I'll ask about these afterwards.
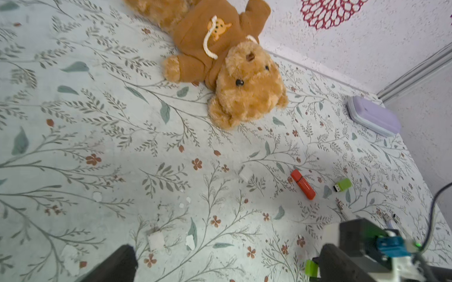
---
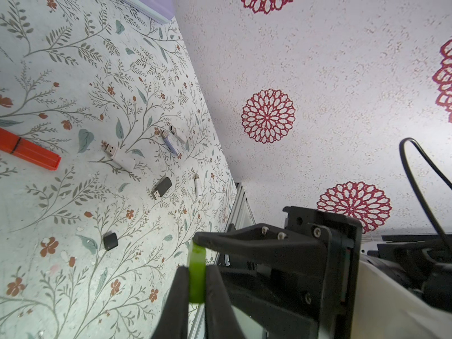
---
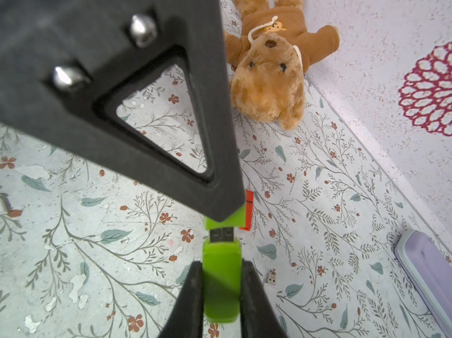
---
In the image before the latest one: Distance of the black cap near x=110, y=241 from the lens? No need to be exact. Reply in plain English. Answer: Somewhere near 229 mm.
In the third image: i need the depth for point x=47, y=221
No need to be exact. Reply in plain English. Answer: Somewhere near 199 mm.
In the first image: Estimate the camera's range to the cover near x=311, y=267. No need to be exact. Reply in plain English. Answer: That's 257 mm.
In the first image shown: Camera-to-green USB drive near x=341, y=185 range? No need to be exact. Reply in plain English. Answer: It's 395 mm away.
